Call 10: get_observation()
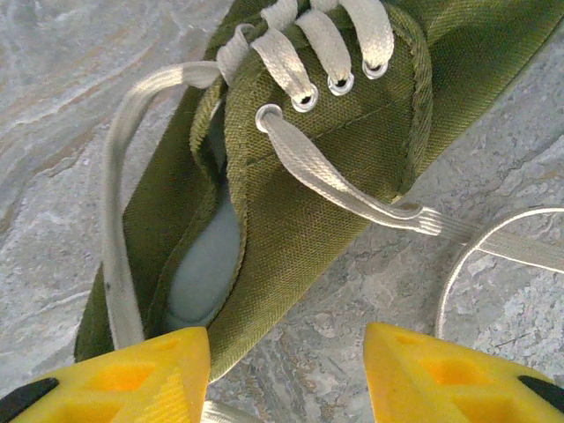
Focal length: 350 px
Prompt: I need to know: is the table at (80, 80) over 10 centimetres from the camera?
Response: yes

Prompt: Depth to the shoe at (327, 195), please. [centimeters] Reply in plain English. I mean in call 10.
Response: The shoe at (327, 195) has a depth from the camera of 9.3 centimetres.

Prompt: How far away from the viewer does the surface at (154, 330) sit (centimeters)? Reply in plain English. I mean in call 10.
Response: The surface at (154, 330) is at a depth of 12.8 centimetres.

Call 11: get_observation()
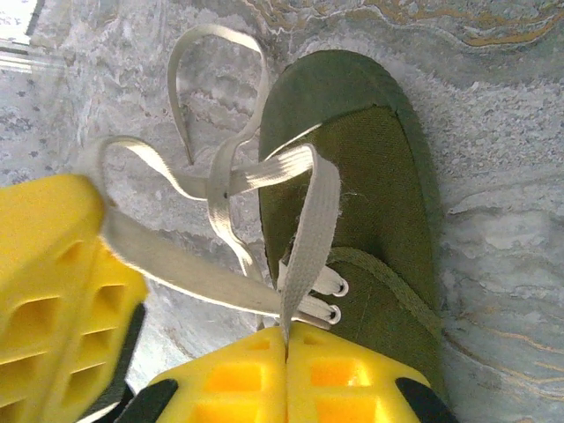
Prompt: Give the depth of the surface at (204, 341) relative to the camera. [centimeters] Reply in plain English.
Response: Looking through the camera, the surface at (204, 341) is about 33.1 centimetres away.

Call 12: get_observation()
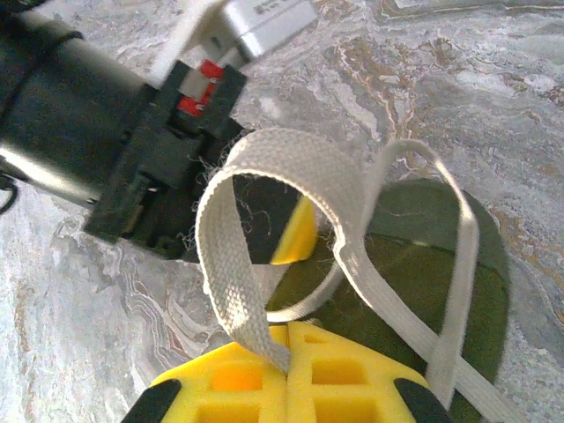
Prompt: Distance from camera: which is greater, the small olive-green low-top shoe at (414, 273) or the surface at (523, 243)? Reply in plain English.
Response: Of the small olive-green low-top shoe at (414, 273) and the surface at (523, 243), the more remote from the camera is the surface at (523, 243).

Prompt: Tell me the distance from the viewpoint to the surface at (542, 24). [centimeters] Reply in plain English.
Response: Along the camera's viewing axis, the surface at (542, 24) is 23.3 centimetres out.

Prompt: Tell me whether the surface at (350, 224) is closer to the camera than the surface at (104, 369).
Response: yes

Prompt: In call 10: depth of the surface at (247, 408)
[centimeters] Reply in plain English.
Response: The surface at (247, 408) has a depth from the camera of 17.3 centimetres.

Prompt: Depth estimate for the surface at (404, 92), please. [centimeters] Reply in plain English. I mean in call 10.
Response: The surface at (404, 92) has a depth from the camera of 10.4 centimetres.

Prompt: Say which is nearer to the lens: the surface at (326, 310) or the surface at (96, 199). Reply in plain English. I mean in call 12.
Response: Of the surface at (326, 310) and the surface at (96, 199), the camera is closer to the surface at (96, 199).

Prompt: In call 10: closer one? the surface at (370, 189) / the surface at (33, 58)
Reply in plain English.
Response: Of the two, the surface at (370, 189) and the surface at (33, 58), the one nearest the camera is the surface at (370, 189).

